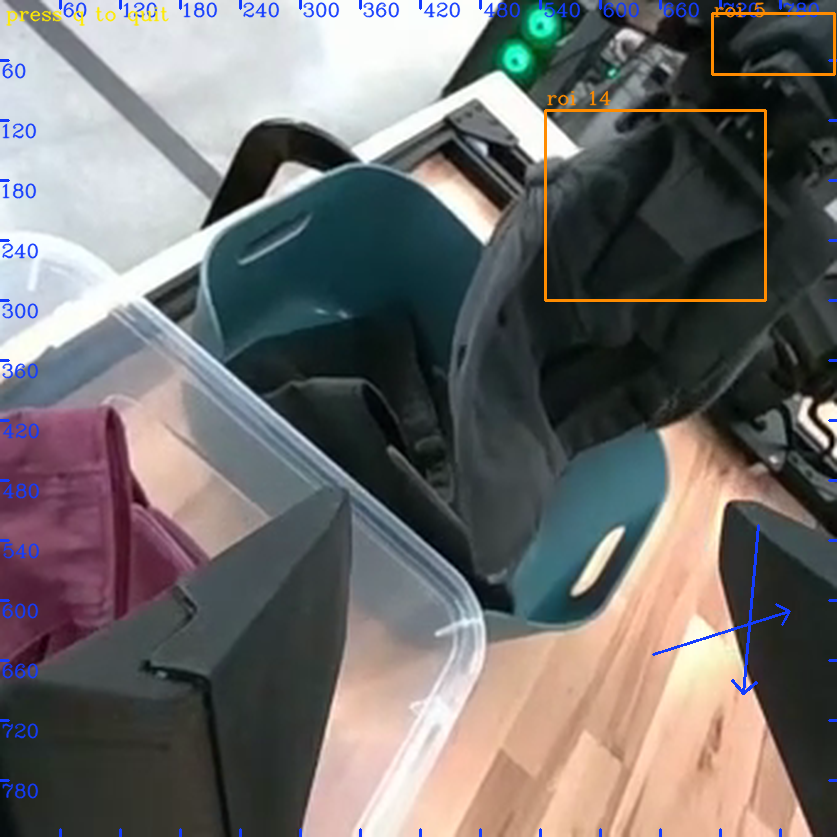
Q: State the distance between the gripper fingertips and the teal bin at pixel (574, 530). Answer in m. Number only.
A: 0.429
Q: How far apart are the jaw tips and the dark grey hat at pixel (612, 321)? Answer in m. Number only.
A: 0.226
